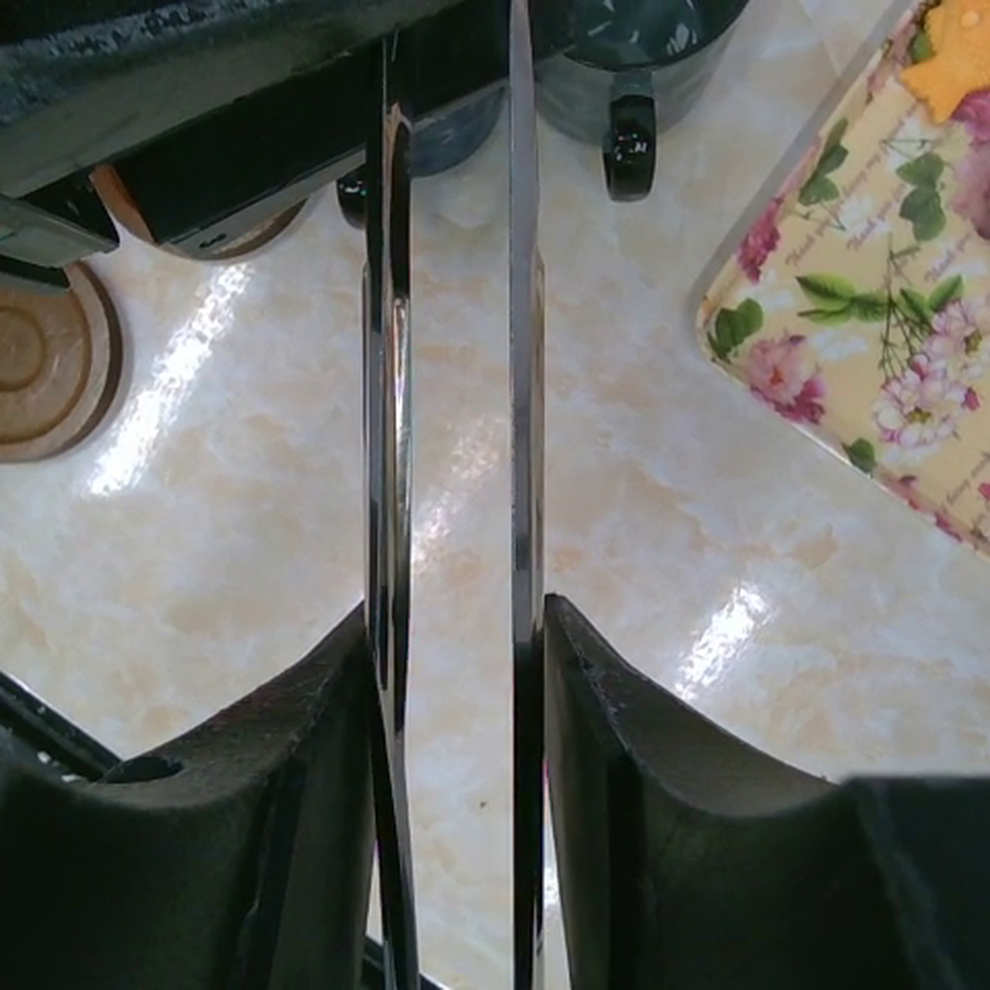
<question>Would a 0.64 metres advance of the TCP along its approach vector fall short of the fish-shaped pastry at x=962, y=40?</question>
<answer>No</answer>
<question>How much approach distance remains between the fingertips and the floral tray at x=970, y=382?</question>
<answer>Around 182 millimetres forward.</answer>
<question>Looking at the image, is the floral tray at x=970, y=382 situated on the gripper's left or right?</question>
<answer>My answer: right.</answer>
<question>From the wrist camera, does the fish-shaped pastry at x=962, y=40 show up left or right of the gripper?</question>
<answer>I'm going with right.</answer>
